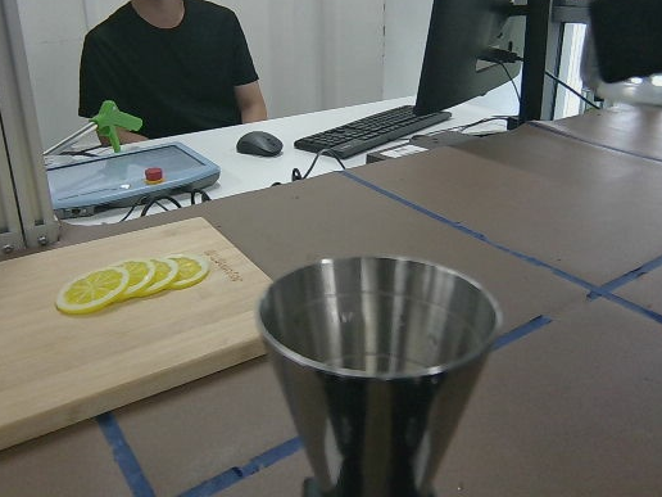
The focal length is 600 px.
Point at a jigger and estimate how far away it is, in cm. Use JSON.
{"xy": [377, 342], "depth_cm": 14.3}
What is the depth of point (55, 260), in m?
0.548
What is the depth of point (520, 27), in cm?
121.8
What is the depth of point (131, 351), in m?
0.417
